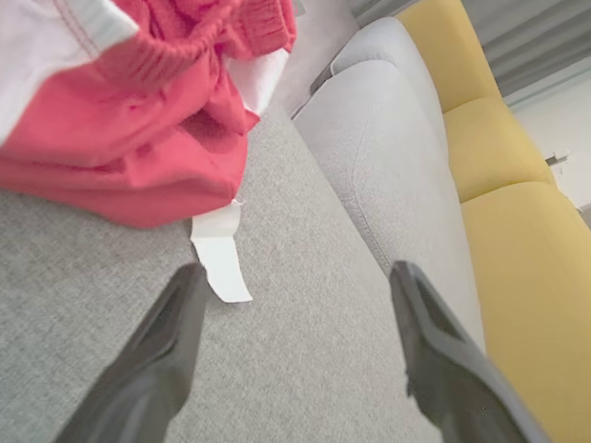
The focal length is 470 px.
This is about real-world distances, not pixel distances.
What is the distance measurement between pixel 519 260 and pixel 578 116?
1719 millimetres

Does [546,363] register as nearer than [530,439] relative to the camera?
No

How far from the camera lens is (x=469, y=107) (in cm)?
256.0

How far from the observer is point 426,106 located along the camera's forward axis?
5.598ft

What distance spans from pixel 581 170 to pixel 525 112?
102.5 cm

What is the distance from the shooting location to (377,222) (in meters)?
0.66

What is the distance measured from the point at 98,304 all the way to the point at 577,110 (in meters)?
3.00

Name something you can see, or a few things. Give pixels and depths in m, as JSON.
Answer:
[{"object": "white tag", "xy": [222, 251], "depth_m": 0.222}, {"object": "garment", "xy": [47, 37], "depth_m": 0.121}]

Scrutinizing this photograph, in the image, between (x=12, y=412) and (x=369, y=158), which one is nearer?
(x=12, y=412)

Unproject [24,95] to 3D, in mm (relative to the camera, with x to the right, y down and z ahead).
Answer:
(-68, -31, 116)

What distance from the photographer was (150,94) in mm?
137

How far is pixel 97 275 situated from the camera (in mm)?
165

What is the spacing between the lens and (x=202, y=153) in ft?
0.57

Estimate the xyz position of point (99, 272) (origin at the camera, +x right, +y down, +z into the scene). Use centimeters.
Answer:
(-7.0, 1.8, 16.6)

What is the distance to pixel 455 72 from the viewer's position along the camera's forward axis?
2611mm

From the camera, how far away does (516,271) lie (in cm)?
121.5

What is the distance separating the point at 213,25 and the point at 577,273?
120.8 cm

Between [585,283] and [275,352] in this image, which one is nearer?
[275,352]
